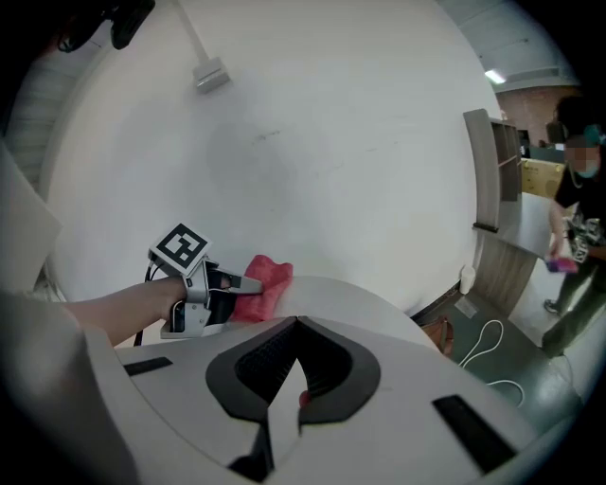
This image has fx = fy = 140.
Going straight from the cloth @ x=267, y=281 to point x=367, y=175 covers 39.2 cm.
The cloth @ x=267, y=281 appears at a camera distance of 27.8 cm.
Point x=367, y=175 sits 37.2 cm from the camera.
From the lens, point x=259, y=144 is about 31.7 cm away.
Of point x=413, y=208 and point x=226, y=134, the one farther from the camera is point x=413, y=208.
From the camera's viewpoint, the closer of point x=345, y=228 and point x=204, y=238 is point x=204, y=238.
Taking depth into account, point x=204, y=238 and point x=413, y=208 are 59.6 cm apart.
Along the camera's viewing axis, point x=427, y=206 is 42.5 cm out.
